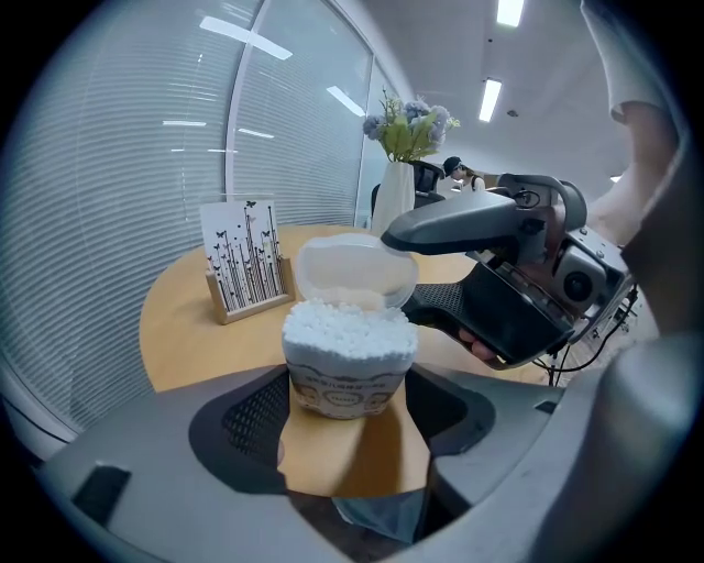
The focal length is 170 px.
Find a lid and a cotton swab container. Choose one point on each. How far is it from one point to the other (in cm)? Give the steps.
Lid: at (353, 268), depth ≈ 8.6 cm
Cotton swab container: at (350, 344), depth ≈ 6.6 cm
Offset across the image ≈ 3.3 cm
Depth offset = 8.6 - 6.6 = 2.0 cm
Total distance = sqrt(offset across the image^2 + depth offset^2) = sqrt(3.3^2 + 2.0^2) = 3.9 cm
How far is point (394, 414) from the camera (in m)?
0.10
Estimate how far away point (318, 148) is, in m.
0.86
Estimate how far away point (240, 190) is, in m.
0.58
